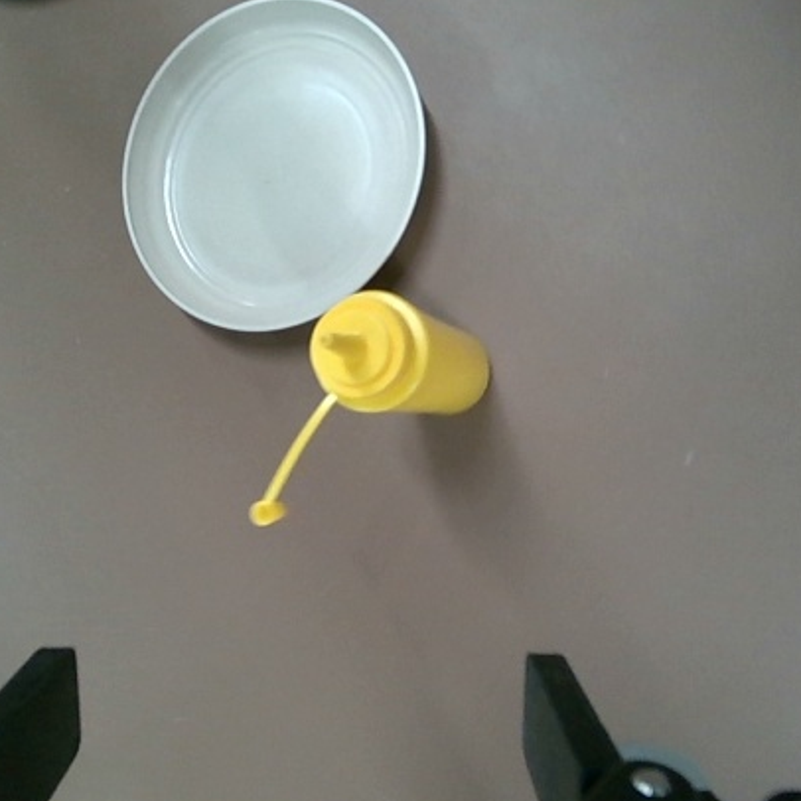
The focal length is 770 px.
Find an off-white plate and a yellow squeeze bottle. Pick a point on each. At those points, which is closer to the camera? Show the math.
Off-white plate: at (271, 176), depth ≈ 46.6 cm
Yellow squeeze bottle: at (381, 358), depth ≈ 28.4 cm
Compare the depths: 28.4 < 46.6
Closer: yellow squeeze bottle
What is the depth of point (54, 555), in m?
0.523
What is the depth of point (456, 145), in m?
0.431
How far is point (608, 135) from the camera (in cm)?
40.3
